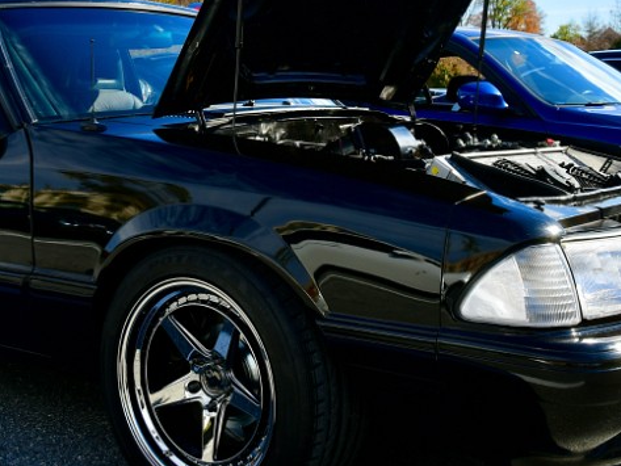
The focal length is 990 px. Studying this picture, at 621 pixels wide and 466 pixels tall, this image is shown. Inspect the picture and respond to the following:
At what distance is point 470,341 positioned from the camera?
2369 millimetres

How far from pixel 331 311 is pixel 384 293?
142mm

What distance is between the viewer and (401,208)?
2.47 meters

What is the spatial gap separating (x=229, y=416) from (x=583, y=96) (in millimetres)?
3607

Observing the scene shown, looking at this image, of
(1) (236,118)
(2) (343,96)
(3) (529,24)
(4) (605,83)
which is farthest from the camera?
(3) (529,24)

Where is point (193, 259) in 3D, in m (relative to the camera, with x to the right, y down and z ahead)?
(-0.31, 0.07, 2.65)

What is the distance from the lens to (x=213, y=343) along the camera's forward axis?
9.00 feet

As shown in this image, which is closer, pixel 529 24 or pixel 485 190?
pixel 485 190

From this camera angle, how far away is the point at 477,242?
7.82ft

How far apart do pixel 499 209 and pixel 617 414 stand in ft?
1.77

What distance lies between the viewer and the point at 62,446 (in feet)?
10.8

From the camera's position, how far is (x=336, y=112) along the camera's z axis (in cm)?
379

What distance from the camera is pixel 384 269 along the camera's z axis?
96.5 inches

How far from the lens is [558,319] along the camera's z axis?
7.77ft

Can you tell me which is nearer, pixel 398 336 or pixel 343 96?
pixel 398 336

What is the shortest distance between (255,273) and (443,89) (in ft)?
13.0

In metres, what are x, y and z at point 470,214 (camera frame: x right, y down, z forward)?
(0.38, -0.05, 2.43)

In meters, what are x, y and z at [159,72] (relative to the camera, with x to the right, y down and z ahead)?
(-0.57, -0.60, 3.68)

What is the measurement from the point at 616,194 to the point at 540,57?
317cm

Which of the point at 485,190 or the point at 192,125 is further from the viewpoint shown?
the point at 192,125

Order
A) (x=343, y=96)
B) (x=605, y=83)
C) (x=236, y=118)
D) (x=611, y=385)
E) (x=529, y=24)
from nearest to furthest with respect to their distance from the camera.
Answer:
1. (x=611, y=385)
2. (x=236, y=118)
3. (x=343, y=96)
4. (x=605, y=83)
5. (x=529, y=24)

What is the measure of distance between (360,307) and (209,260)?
1.43 ft

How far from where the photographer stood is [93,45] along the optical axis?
11.7ft
